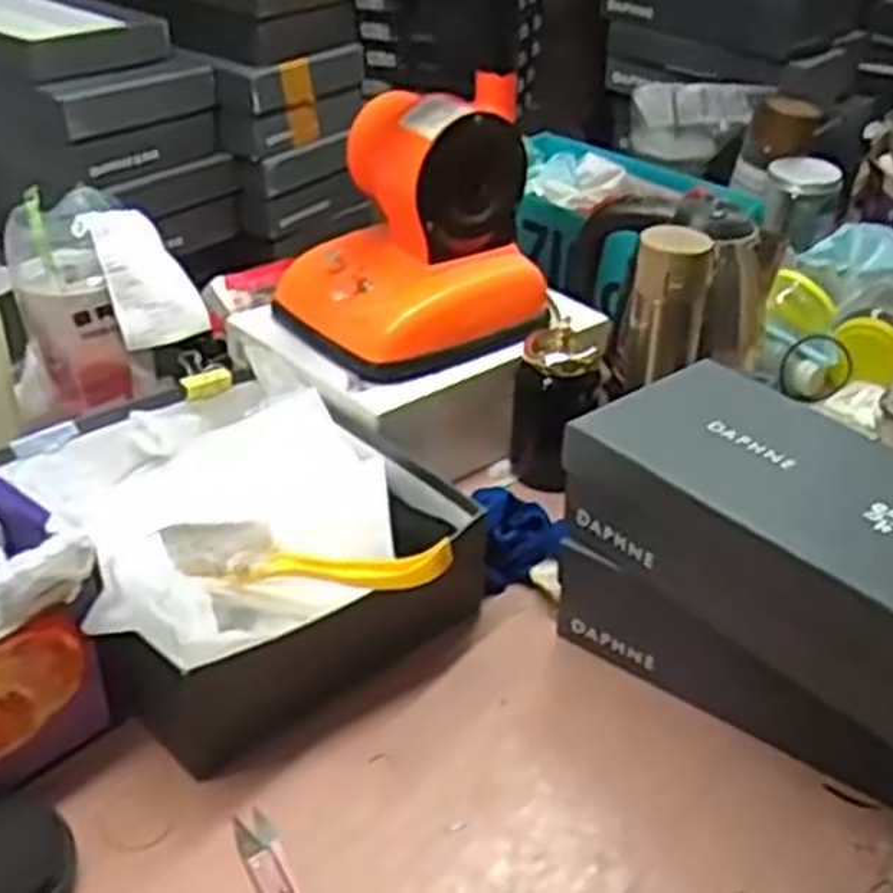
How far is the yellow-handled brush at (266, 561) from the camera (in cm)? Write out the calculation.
Edge pixels: (166, 550), (452, 561)
Real span across the line of sight ≈ 19.5 cm
Span in pixels = √((452 − 166)² + (561 − 550)²) = 286 px
Focal length ≈ 1070 px
Depth = focal length × real span / span in pixels = 1070 × 19.5 / 286 = 73.0 cm
